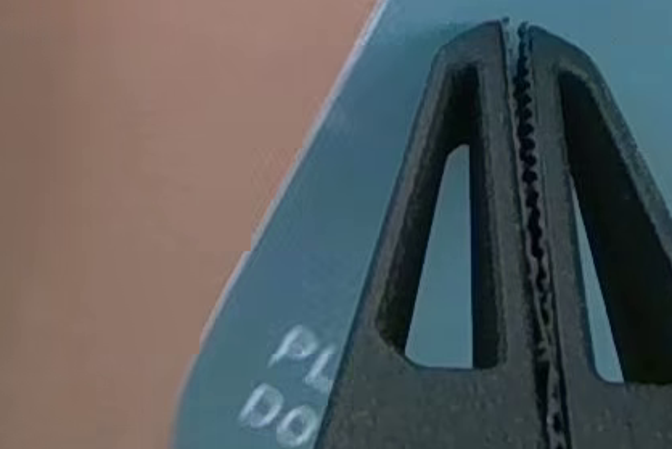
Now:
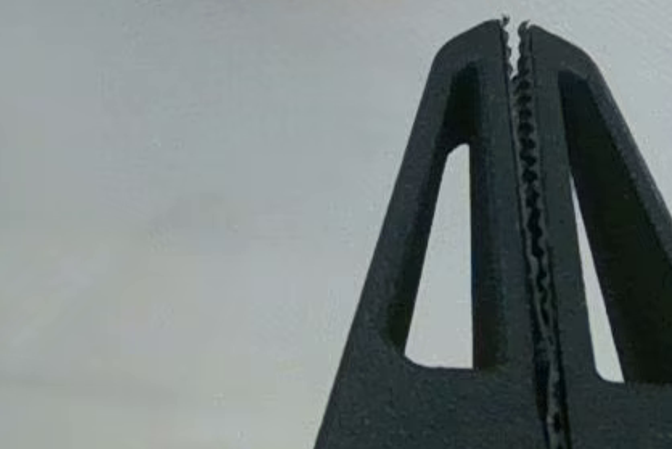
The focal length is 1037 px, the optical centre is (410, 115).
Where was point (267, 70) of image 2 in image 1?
out of view
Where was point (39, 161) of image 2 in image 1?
out of view
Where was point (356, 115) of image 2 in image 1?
out of view
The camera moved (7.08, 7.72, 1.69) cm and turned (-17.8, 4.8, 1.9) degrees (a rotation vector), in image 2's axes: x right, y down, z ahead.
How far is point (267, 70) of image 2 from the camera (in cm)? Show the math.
Match in image 1: out of view, so can't triangulate
Depth by eye ~ 20.5 cm
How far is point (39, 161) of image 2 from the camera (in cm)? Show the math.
Match in image 1: out of view, so can't triangulate
Depth by eye ~ 24.8 cm
